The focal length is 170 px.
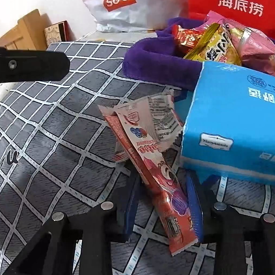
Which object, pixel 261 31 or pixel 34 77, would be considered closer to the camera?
pixel 34 77

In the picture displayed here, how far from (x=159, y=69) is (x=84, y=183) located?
0.146 metres

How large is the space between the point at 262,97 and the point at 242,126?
1.27 inches

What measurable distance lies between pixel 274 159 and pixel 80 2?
0.738 meters

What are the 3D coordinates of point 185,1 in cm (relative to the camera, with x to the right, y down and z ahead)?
(10.0, -33.0, 28.6)

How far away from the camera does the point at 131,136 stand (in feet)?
0.381

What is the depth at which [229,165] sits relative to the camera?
0.099m

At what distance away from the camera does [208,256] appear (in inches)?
3.38

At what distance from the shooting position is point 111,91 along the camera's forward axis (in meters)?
0.206

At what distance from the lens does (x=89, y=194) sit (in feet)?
0.421

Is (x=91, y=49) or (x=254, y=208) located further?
(x=91, y=49)

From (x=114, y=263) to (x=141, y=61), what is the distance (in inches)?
8.11

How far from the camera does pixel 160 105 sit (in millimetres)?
145

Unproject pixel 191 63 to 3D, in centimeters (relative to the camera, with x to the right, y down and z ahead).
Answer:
(5.6, -7.9, 15.8)

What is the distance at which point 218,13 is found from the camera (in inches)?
9.54

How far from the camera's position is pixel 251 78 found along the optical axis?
9.9 cm

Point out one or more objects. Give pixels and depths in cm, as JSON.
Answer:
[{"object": "checked bedspread", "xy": [33, 138], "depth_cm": 17.6}, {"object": "blue tissue pack", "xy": [265, 132], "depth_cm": 7.5}, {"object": "long red snack packet", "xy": [160, 180], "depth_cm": 9.9}]

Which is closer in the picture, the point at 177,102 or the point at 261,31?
the point at 177,102
